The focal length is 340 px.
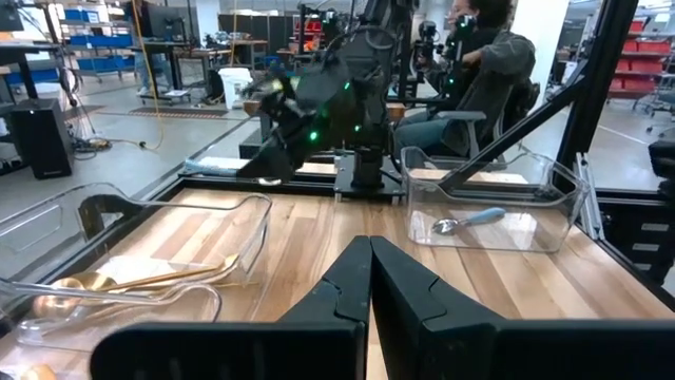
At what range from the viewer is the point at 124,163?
10.279 feet

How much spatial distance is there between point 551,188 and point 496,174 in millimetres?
104

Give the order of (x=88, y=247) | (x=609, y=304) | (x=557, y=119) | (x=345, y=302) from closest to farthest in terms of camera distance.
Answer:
(x=345, y=302) < (x=609, y=304) < (x=88, y=247) < (x=557, y=119)

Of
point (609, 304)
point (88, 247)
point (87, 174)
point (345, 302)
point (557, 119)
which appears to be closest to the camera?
point (345, 302)

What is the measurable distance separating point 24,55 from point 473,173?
4280 mm

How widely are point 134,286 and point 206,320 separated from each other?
9.5cm

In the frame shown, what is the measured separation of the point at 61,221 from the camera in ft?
1.34

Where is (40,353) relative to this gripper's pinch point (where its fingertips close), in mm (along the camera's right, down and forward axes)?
(-292, 132, 209)

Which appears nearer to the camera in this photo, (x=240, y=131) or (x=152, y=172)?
(x=152, y=172)

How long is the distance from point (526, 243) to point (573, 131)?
0.23 meters

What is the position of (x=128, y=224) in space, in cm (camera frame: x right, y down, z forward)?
(-32.6, 4.9, 52.2)

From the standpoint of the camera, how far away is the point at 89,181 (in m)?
2.74

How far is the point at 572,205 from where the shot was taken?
0.48 m

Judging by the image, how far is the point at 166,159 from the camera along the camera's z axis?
10.535ft

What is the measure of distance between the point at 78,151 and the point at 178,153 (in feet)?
3.21

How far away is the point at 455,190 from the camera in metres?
0.64

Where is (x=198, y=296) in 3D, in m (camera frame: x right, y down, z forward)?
(-0.166, 0.122, 0.401)

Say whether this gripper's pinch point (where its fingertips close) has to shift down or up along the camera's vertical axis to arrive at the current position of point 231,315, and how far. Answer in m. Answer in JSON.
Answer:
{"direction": "down", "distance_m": 0.116}

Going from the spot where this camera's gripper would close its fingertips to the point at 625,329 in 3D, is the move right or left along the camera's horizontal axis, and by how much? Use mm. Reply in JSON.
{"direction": "right", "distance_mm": 19}

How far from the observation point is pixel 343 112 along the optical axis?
46.0 centimetres

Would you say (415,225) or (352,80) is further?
(415,225)

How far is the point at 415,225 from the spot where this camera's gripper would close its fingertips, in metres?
0.42

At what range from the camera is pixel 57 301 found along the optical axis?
35.5 centimetres

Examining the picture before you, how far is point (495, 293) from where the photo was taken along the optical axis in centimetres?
41.8

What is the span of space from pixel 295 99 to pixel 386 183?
0.971 feet

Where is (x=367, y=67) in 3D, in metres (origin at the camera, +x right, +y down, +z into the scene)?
(0.040, -0.180, 0.488)

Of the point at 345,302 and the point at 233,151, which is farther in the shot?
the point at 233,151
